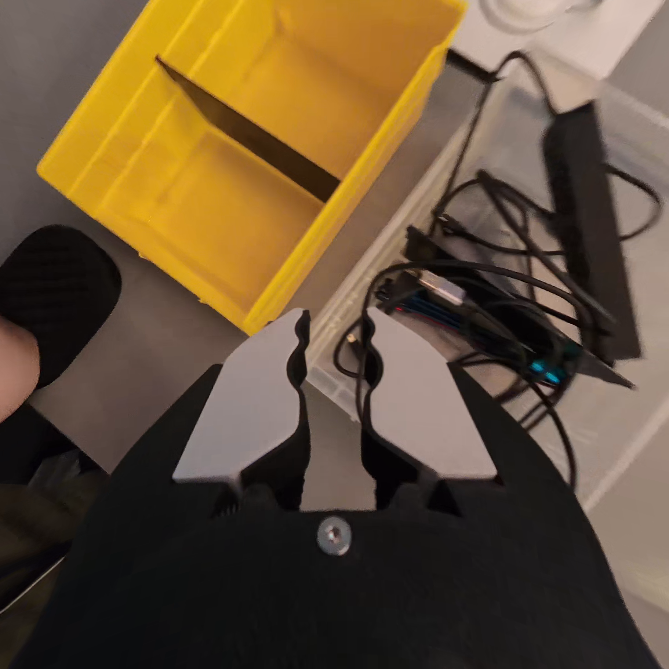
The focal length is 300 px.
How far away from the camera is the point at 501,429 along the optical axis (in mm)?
73

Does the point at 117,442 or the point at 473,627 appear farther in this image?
the point at 117,442

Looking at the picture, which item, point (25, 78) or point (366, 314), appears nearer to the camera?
point (366, 314)

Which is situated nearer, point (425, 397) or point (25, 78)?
point (425, 397)

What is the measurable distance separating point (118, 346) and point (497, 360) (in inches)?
15.63

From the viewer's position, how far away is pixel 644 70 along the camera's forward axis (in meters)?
0.28

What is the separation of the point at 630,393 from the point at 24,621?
1.753 ft

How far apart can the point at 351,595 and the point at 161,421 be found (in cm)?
5.9

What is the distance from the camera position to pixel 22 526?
33.8cm

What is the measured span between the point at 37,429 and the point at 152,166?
0.47 m

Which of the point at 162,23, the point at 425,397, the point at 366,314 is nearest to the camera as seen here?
the point at 425,397

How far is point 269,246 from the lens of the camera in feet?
1.04

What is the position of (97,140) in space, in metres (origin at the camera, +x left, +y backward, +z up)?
(0.201, -0.252, 0.165)

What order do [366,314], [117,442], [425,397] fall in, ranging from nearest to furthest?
[425,397]
[366,314]
[117,442]

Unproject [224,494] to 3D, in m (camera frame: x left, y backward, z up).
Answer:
(0.023, -0.062, -0.033)

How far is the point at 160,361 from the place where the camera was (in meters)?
0.33

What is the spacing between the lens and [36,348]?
325 millimetres

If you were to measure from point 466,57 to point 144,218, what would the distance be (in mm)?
382

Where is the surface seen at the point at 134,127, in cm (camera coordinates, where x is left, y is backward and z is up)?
(18.1, -26.8, 18.8)

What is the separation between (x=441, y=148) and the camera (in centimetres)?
30.2

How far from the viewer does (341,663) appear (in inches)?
1.52

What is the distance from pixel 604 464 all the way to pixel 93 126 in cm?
45.8

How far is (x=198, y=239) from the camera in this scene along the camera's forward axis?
1.071 feet
